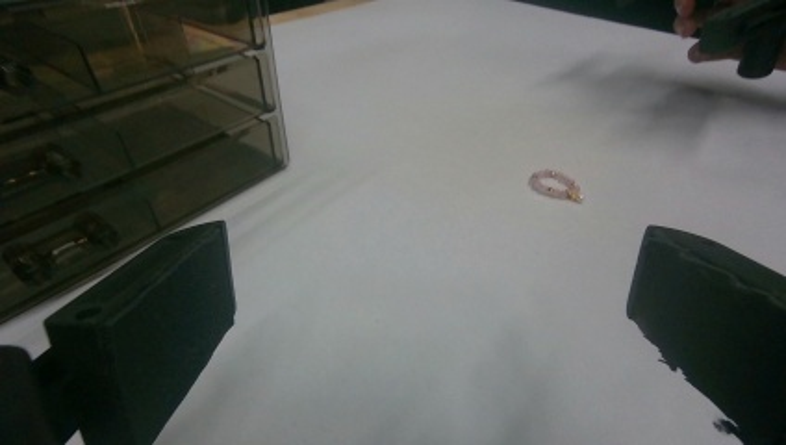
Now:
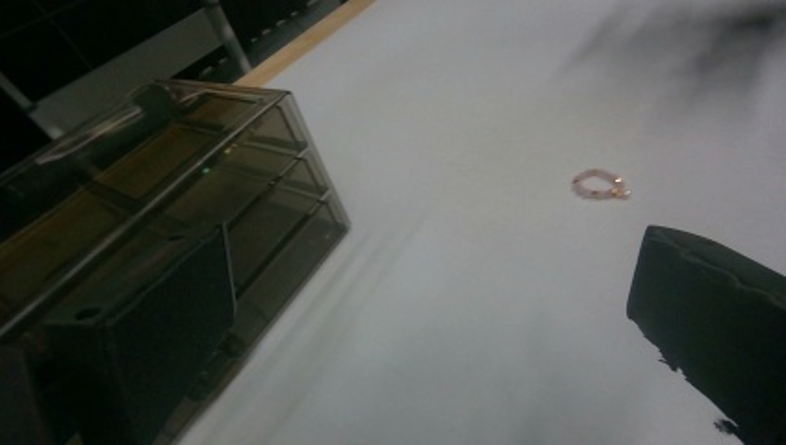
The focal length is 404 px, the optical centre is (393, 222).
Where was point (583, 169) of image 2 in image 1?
[541, 168]
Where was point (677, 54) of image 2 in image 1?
[641, 100]
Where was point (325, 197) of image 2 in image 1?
[268, 116]
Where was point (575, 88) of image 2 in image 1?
[546, 103]
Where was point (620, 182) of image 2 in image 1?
[575, 186]
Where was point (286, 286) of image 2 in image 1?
[195, 198]
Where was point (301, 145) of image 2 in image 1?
[255, 42]
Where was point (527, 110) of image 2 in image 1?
[497, 110]
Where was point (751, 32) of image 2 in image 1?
[704, 100]
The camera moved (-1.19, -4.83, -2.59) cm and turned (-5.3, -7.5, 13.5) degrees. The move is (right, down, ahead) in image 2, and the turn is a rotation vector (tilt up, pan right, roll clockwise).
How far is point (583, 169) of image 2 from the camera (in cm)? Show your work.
Same point in image 1: (541, 168)
Lens distortion: small
With the camera's turn undone = (541, 168) rotated by (5.3, 7.5, -13.5) degrees = (585, 83)
Shift in y = 83 - 169 = -86 px
Pixels from centre = 83 - 222 = -139 px
Depth = (focal length * move down - pixels from centre * move ahead) / shift = (404 * (-4.83) - (-139) * (-2.59)) / (-86) = (-1951.32 - 360.01) / (-86) = -2311.33 / (-86) = 26.9 cm
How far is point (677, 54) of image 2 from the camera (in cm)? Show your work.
Same point in image 1: (641, 100)
Lens distortion: small
With the camera's turn undone = (641, 100) rotated by (5.3, 7.5, -13.5) degrees = (686, -25)
Shift in y = -25 - 54 = -79 px
Pixels from centre = -25 - 222 = -247 px
Depth = (focal length * move down - pixels from centre * move ahead) / shift = (404 * (-4.83) - (-247) * (-2.59)) / (-79) = (-1951.32 - 639.73) / (-79) = -2591.05 / (-79) = 32.8 cm
